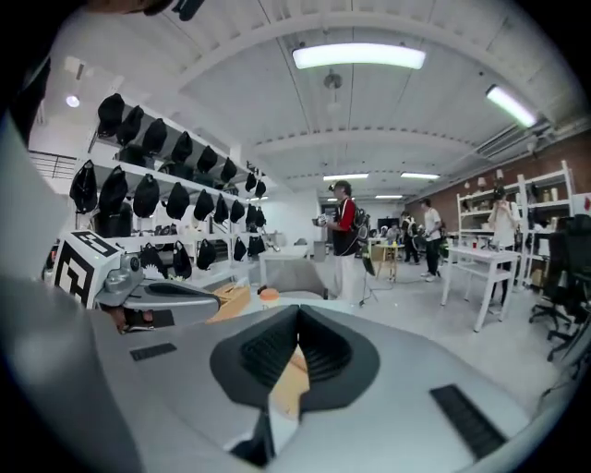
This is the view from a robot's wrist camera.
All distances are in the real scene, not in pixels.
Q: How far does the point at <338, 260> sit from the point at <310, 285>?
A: Looks like 737 millimeters.
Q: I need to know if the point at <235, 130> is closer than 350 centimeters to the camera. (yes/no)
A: yes
